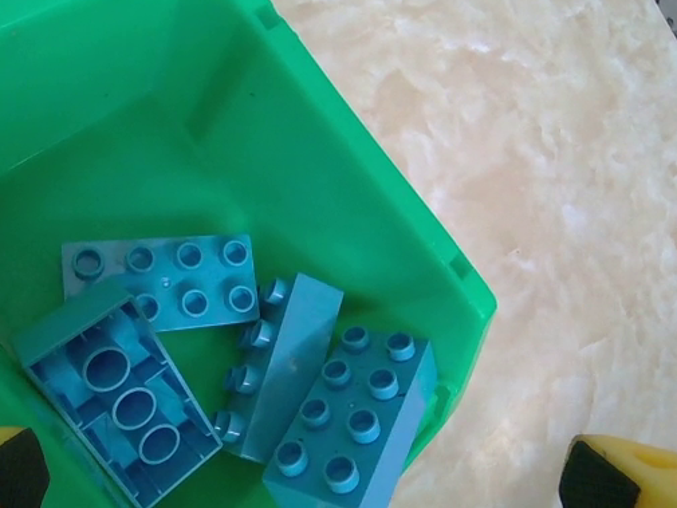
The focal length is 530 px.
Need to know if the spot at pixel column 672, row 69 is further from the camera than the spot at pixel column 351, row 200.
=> Yes.
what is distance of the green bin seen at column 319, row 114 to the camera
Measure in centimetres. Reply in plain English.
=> Its depth is about 14.8 centimetres.
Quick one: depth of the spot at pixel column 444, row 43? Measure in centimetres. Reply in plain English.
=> Looks like 28.6 centimetres.
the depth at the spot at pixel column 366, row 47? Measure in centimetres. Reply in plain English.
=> About 26.1 centimetres from the camera.
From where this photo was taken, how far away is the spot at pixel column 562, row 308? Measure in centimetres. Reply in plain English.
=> It's 28.7 centimetres away.
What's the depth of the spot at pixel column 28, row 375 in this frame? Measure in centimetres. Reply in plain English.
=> The spot at pixel column 28, row 375 sits about 13.6 centimetres away.
